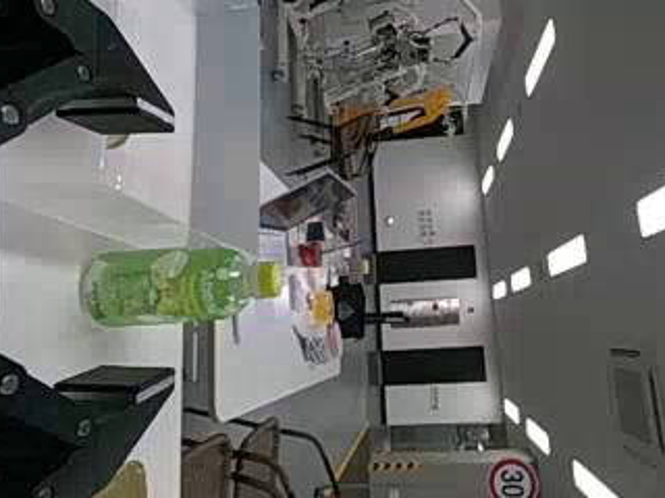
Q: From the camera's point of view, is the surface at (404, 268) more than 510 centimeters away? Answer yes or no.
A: yes
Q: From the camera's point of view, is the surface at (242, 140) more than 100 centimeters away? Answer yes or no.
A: no
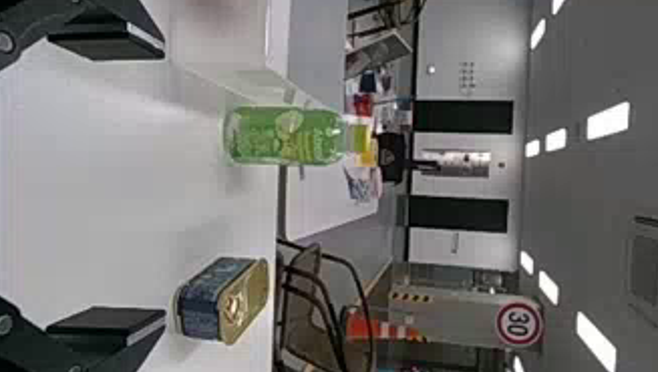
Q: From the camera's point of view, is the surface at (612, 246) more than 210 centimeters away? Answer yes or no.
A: yes
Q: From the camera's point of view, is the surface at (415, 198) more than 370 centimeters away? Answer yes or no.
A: yes
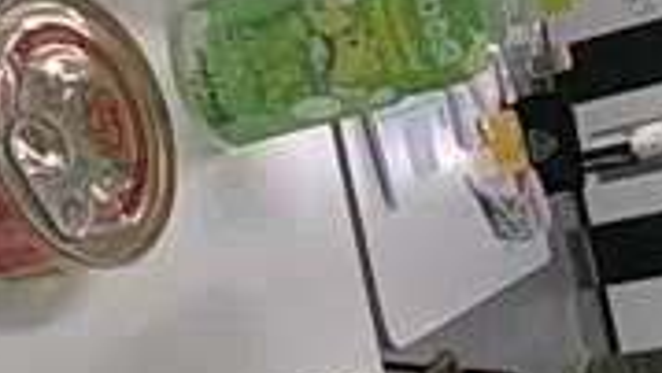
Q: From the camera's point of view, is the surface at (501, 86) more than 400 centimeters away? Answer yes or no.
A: no
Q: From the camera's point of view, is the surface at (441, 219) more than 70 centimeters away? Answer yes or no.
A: yes
